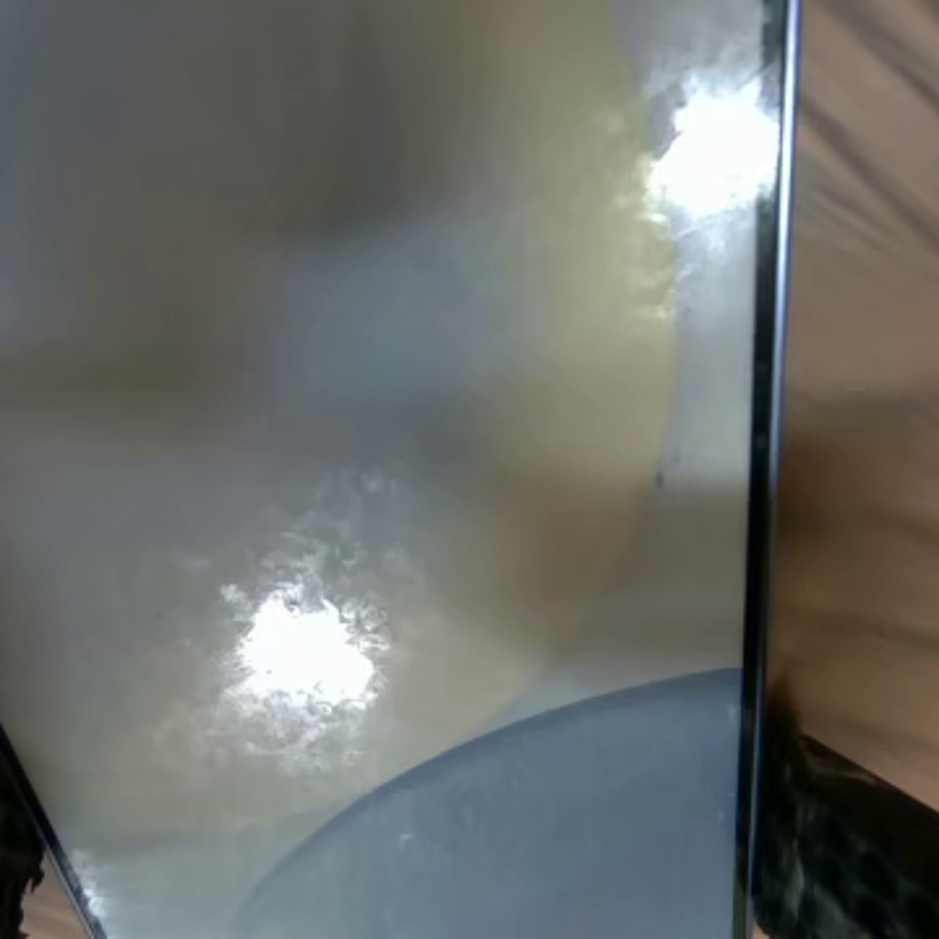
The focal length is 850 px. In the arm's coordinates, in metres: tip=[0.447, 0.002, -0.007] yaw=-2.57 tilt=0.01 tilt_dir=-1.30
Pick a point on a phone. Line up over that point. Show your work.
Phone: at (280, 285)
Going straight down, the gripper lands at: (393, 771)
Error right in the picture ≈ -0.010 m
Error up in the picture ≈ 0.055 m
Picture right, in the arm's axes = (cos(yaw), sin(yaw)) = (cos(-2.57), sin(-2.57)) = (-0.841, -0.541)
Picture up, in the arm's axes = (-sin(yaw), cos(yaw)) = (0.541, -0.841)
Move = error right * picture right + error up * picture up = -0.010 * (-0.841, -0.541) + 0.055 * (0.541, -0.841) = (0.038, -0.041) m
New position = tip + move = (0.447, 0.002) + (0.038, -0.041) = (0.485, -0.039) m
Length of the move = sqrt(0.038^2 + (-0.041)^2) = 0.056 m
Lined up to begin with (within 0.02 m)? 0.056 >= 0.02, so no
